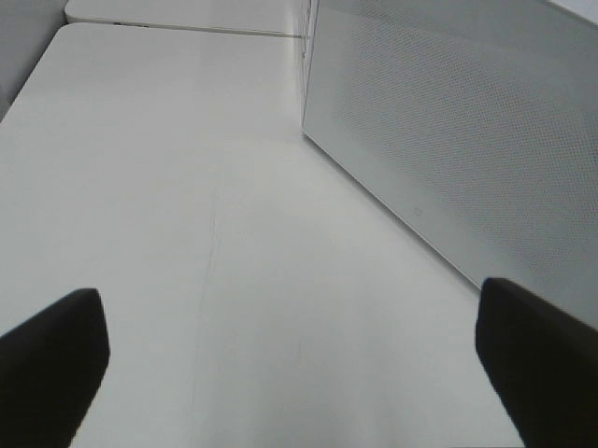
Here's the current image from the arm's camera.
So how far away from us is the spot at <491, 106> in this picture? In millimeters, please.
328
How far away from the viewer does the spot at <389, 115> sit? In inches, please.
16.3
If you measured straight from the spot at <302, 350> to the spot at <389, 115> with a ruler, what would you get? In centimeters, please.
21.6
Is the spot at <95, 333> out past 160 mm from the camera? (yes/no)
No.
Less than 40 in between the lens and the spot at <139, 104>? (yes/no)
Yes.
